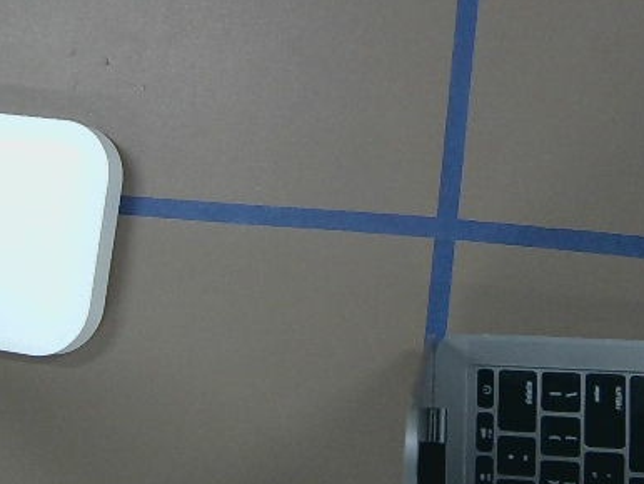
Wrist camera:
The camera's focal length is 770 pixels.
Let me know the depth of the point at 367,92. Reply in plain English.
Approximately 380 mm.
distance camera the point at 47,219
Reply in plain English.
Around 402 mm.
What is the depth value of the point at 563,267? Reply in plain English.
352 mm, roughly.
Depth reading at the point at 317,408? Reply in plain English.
Its depth is about 376 mm.
